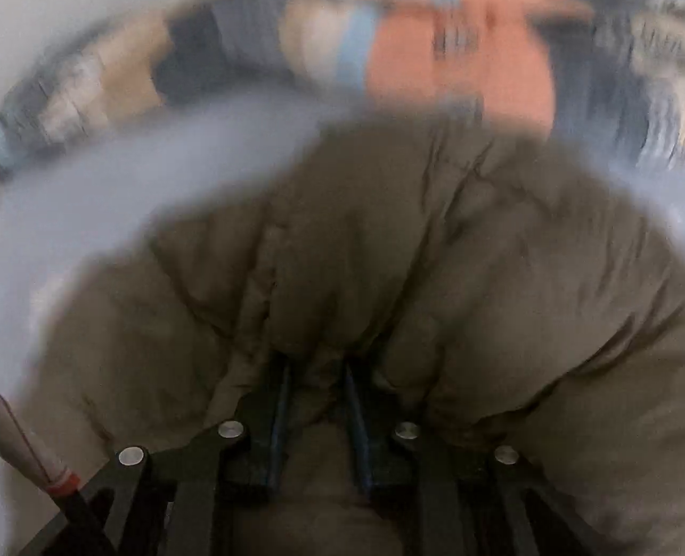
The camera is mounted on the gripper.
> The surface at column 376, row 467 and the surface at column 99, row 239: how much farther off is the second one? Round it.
18 cm.
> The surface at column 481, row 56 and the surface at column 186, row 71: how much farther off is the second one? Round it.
9 cm.
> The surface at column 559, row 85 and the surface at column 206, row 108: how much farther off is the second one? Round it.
14 cm.
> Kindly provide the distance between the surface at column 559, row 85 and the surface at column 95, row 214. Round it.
48 cm.
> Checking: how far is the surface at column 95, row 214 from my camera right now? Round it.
27 cm.
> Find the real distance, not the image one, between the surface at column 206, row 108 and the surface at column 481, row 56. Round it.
32 cm.
